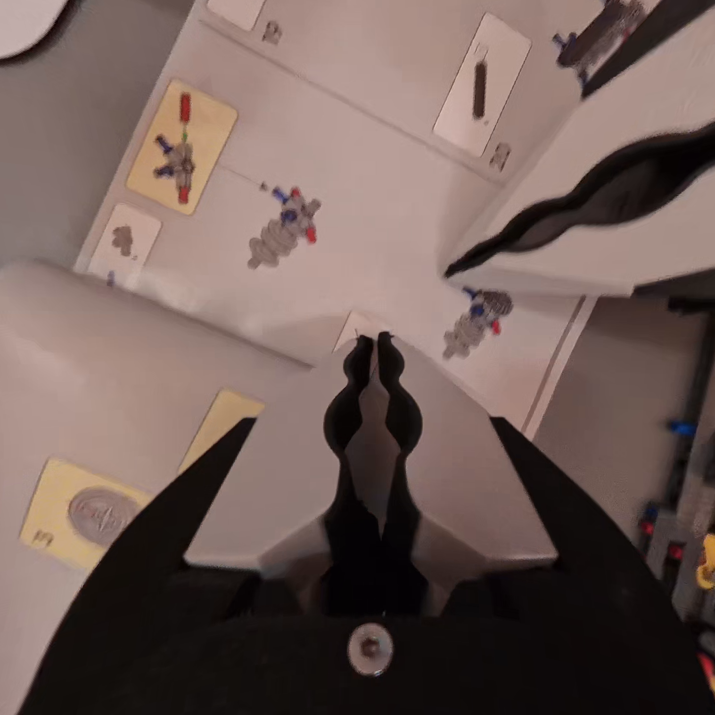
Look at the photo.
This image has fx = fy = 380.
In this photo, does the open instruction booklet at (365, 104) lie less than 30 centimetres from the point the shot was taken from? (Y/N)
Y.
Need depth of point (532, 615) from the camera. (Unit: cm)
~5.2 centimetres.
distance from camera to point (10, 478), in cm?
~12.1 centimetres.
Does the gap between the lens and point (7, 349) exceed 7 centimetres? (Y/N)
Y.
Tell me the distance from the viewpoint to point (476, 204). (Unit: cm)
~16.0 centimetres.
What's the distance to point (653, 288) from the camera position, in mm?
~105 millimetres.
